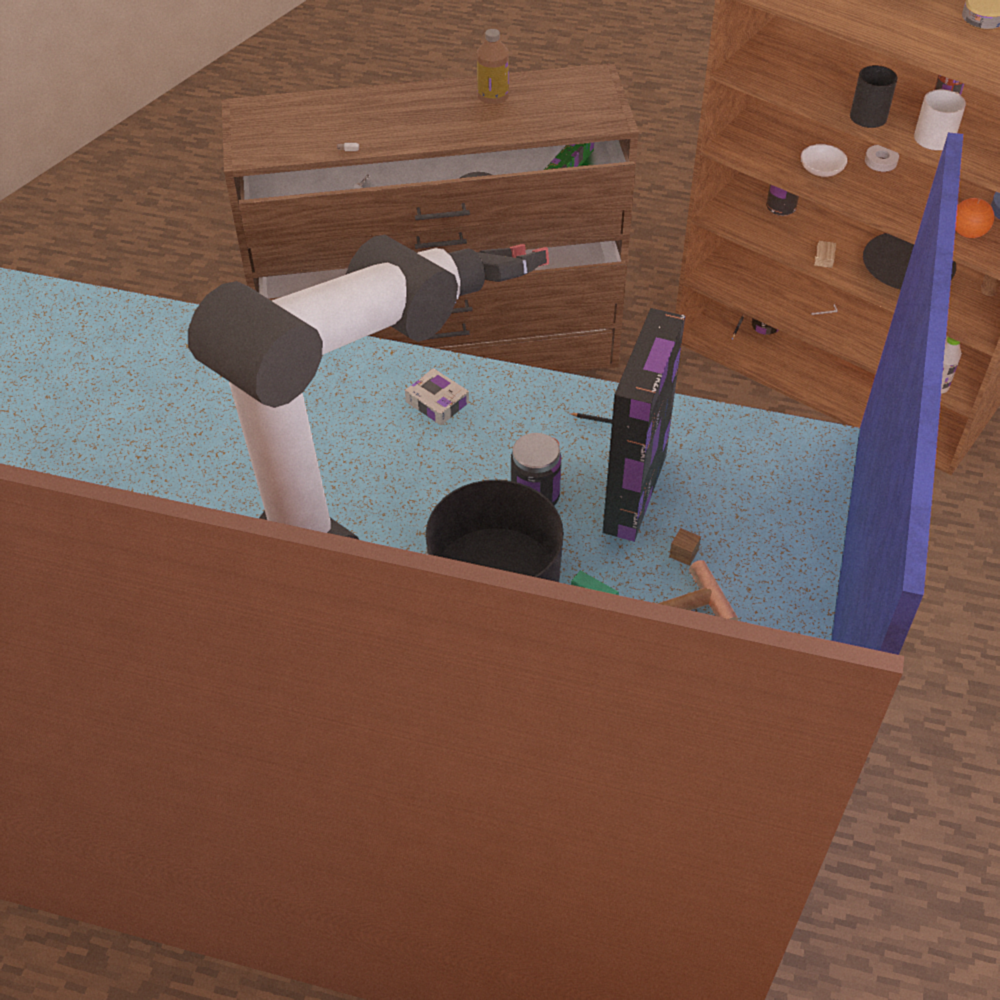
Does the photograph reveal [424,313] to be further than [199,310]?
Yes

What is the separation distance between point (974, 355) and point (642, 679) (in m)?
2.126

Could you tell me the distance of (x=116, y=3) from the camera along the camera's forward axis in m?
3.950

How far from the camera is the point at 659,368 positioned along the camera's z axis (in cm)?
187.8

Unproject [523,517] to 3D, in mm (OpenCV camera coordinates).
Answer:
(36, 27, 2054)

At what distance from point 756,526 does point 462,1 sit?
10.180 ft

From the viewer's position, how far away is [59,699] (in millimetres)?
1825

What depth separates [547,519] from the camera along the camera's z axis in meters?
2.010

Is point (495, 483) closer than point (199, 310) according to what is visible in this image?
No

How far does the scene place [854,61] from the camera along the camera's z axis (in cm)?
295.4

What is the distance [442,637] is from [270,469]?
1.241ft

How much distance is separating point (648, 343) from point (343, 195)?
115.1 centimetres

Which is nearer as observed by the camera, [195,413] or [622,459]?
[622,459]

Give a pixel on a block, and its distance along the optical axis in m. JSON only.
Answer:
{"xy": [685, 546], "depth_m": 2.027}

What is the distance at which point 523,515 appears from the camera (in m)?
2.050

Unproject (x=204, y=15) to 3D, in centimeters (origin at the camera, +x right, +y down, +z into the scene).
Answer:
(-93.4, -153.2, 426.1)

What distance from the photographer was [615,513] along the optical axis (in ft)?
6.693

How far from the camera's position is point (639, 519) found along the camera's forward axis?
2059 mm
